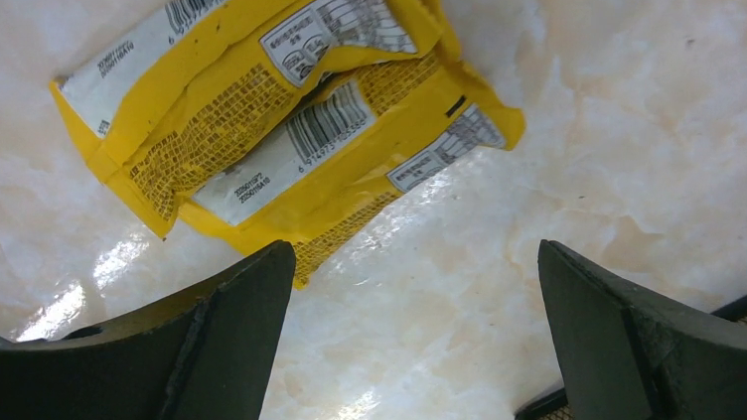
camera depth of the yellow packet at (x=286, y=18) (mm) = 118
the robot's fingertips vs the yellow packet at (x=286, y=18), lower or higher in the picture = lower
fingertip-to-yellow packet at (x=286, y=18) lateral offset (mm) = left by 36
